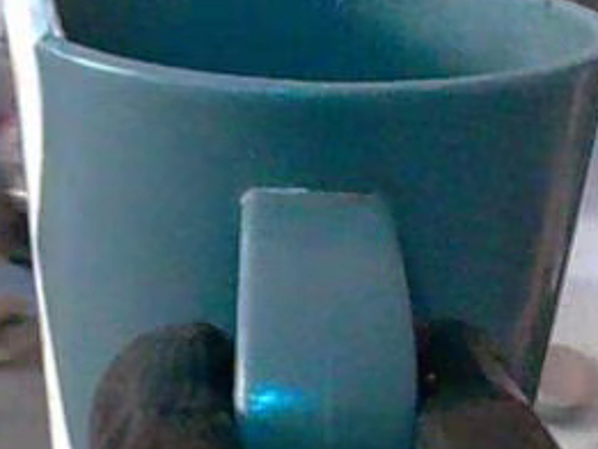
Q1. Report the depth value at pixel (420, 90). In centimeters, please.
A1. The depth is 9.3 cm.

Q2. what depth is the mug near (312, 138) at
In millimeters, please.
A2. It's about 90 mm away.

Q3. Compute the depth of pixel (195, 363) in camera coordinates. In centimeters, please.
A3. Somewhere near 8.2 cm.

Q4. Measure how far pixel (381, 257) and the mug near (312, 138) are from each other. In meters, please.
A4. About 0.015 m apart.

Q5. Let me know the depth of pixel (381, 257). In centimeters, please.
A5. Maybe 8.3 cm.

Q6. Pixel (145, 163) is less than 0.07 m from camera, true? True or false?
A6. false

